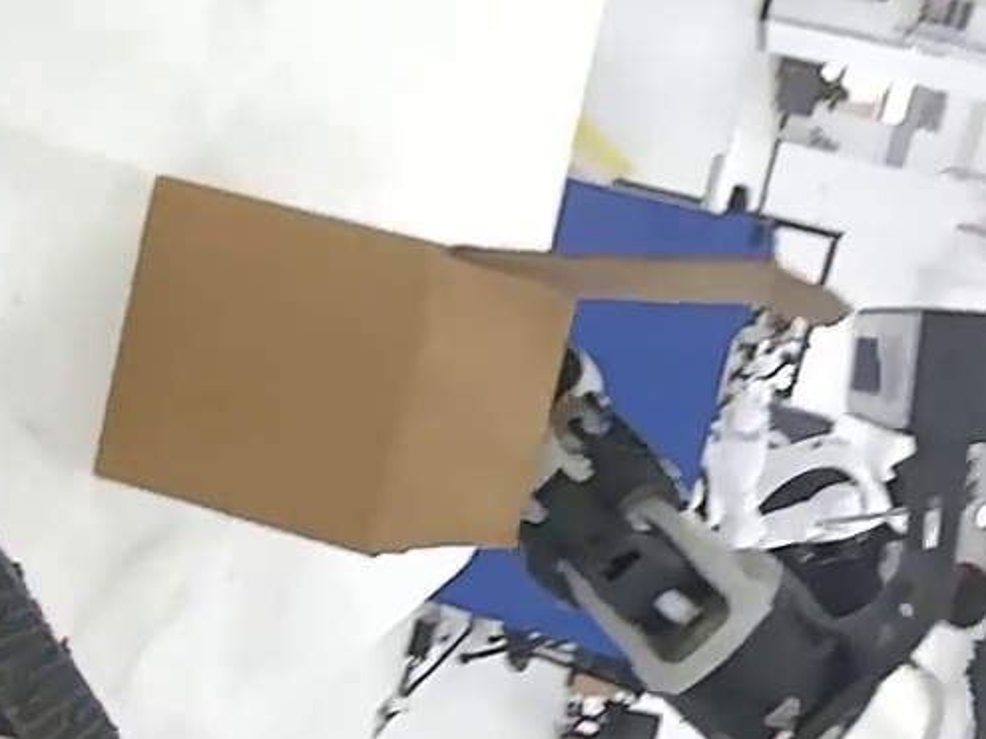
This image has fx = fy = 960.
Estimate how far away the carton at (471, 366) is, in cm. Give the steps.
Physical size ≈ 7.6 cm
Endpoints: (447, 543), (488, 253)
Size in pixels = √((488 − 447)² + (543 − 253)²) = 293 px
Distance from the camera = focal length × physical size ÷ size in pixels = 960 × 7.6 ÷ 293 = 24.9 cm
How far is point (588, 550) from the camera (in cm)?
26.0
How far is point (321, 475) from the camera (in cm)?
23.9
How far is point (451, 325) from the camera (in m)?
0.236
